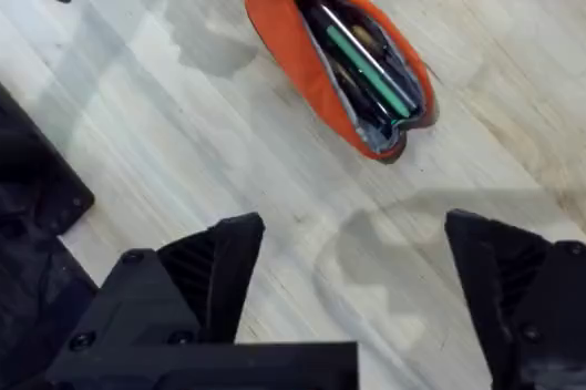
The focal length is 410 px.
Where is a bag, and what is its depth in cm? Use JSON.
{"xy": [348, 59], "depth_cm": 38.6}
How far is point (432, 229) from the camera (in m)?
0.421
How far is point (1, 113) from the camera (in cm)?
48.0
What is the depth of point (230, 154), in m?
0.452
